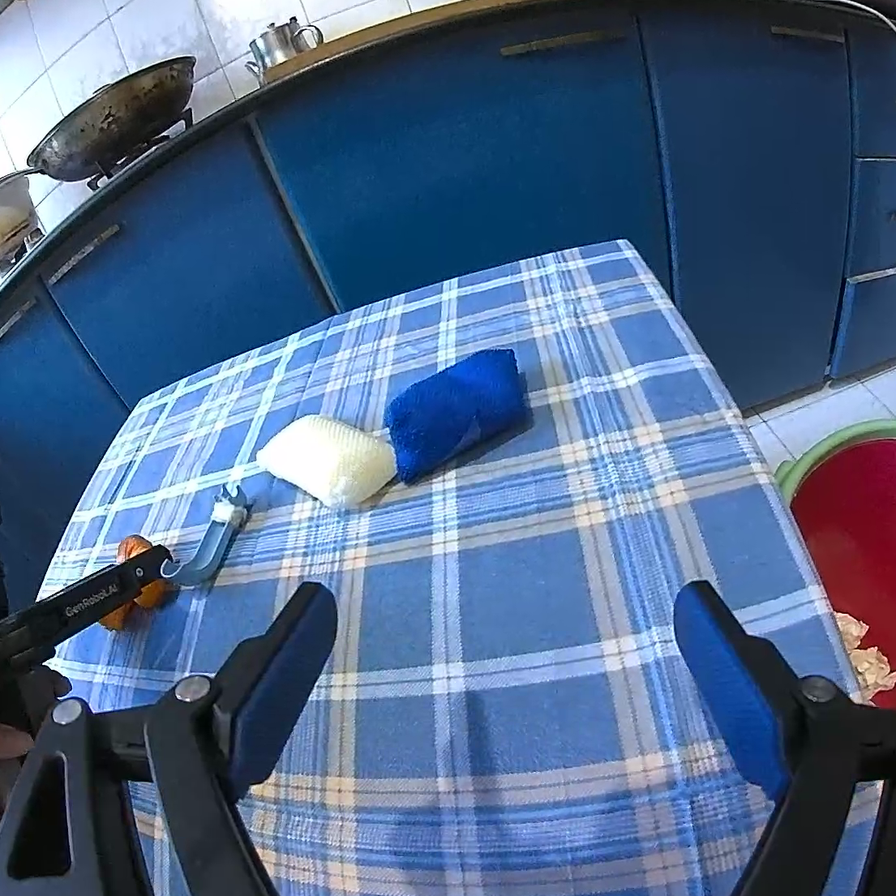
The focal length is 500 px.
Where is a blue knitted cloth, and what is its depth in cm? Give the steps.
Location: (471, 401)
Edges: (391, 444), (520, 374)
Size in the image = sqrt((520 - 391)^2 + (444 - 374)^2) = 147 px
Physical size: about 7.8 cm
Distance from the camera = focal length * physical size / size in the image = 500 * 7.8 / 147 = 26.5 cm
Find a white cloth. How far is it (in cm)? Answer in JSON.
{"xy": [332, 460], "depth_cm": 25.4}
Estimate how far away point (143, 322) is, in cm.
52.8
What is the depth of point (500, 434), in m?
0.267
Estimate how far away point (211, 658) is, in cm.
21.0
